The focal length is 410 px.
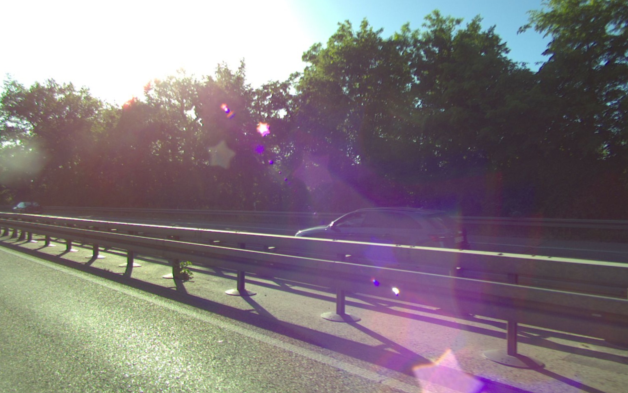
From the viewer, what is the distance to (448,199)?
21273 millimetres

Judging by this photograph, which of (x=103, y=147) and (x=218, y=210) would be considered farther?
(x=103, y=147)

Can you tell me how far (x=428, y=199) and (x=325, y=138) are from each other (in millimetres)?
7731

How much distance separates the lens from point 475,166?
20203 millimetres

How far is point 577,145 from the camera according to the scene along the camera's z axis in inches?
675

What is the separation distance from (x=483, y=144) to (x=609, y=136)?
15.9 feet

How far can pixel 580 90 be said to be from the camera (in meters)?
16.8

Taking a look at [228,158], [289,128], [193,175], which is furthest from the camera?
[193,175]

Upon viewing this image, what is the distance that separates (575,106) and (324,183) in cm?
1428

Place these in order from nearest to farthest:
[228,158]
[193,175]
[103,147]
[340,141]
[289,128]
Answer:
[340,141]
[289,128]
[228,158]
[193,175]
[103,147]

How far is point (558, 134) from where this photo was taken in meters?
17.2

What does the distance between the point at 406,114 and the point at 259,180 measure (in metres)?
14.6

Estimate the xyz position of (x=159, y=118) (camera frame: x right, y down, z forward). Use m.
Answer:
(-15.45, -7.49, 39.72)

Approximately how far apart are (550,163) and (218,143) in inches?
845

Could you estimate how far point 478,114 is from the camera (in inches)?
717

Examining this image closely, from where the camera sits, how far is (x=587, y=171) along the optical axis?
56.4 ft

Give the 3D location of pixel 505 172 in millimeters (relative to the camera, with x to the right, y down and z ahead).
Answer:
(8928, -1081, 19358)

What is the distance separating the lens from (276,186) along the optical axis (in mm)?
30403

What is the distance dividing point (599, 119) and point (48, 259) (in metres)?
19.4

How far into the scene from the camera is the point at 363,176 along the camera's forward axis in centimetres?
2503

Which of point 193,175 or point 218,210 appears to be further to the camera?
point 193,175

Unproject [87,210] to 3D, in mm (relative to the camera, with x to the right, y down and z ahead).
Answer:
(-28199, 1671, 49363)

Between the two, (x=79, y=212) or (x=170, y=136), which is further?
(x=79, y=212)
